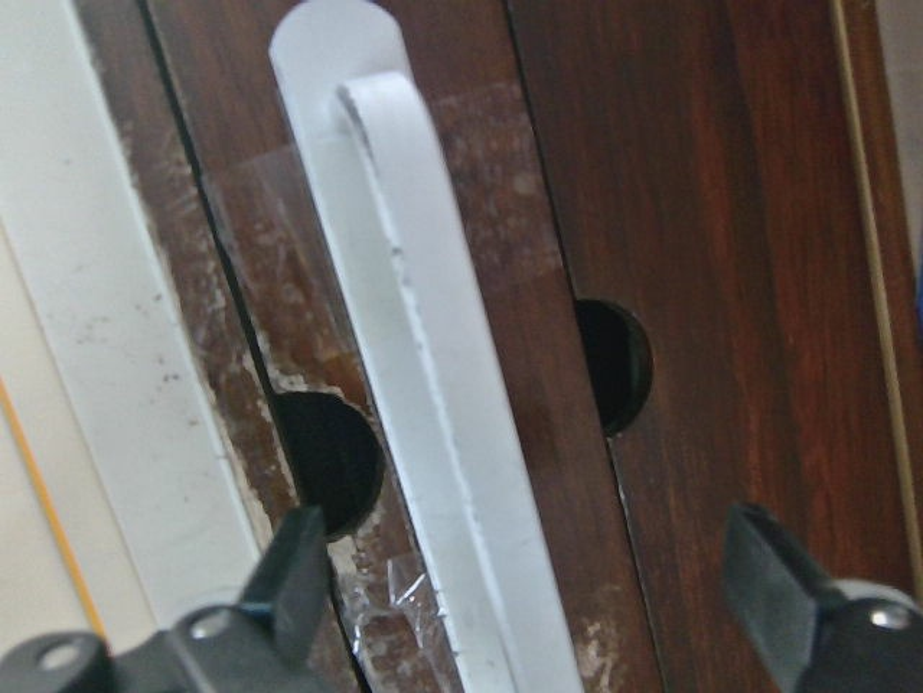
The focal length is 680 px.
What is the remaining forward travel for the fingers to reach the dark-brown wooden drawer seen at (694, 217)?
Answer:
~0.041 meters
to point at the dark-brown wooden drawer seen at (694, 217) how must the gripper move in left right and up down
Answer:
Right 0.048 meters and up 0.066 meters
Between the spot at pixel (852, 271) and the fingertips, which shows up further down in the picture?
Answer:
The fingertips
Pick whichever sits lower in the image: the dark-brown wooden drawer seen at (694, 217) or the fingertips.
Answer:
The fingertips
